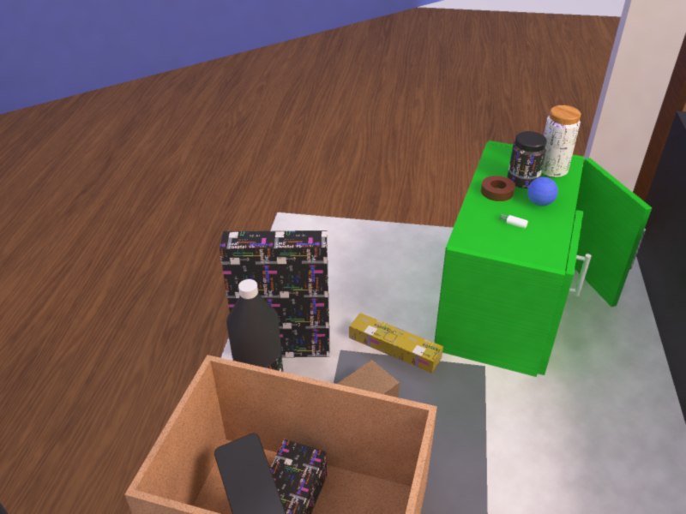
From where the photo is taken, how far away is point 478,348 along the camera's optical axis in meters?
1.333

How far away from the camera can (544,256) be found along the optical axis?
1192 millimetres

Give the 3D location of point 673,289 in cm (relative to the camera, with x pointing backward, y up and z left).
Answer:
(-135.8, -6.6, -67.9)

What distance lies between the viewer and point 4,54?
140.04 inches

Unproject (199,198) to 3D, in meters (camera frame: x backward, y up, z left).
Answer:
(-3.061, 0.272, 0.665)

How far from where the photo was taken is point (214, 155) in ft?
11.000

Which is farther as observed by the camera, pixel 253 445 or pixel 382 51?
pixel 382 51

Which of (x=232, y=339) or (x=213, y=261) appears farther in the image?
(x=213, y=261)

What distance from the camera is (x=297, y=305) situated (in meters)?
1.273

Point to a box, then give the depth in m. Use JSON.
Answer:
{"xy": [284, 283], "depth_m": 1.236}

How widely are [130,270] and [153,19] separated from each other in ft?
6.334

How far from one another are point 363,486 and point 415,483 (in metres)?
0.260

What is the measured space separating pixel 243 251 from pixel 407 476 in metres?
0.483

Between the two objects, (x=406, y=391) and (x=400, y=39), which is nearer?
(x=406, y=391)

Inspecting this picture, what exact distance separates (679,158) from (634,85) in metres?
1.011

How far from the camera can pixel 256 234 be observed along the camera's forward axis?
121.3cm

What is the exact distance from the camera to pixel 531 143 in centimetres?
130.0

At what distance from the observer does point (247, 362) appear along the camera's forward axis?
1.136 metres
